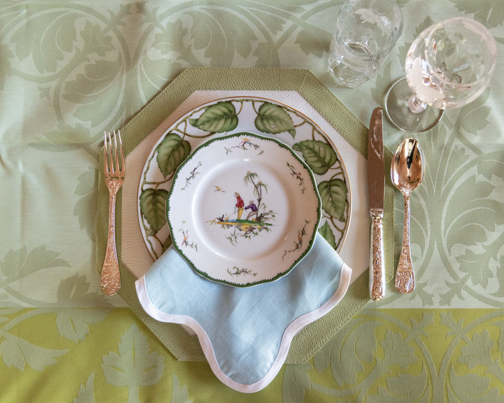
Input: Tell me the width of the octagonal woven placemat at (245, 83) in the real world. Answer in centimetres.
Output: Around 39 cm, I'd say.
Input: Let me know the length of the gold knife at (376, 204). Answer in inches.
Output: I'd put the gold knife at (376, 204) at 10 in.
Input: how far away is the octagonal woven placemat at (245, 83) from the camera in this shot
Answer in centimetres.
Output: It's roughly 59 cm from the lens.
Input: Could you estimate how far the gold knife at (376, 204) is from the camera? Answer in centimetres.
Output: It's 56 cm away.
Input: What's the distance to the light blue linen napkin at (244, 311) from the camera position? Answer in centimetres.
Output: Somewhere near 55 cm.
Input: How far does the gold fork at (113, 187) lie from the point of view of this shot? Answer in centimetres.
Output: Roughly 57 cm from the viewpoint.
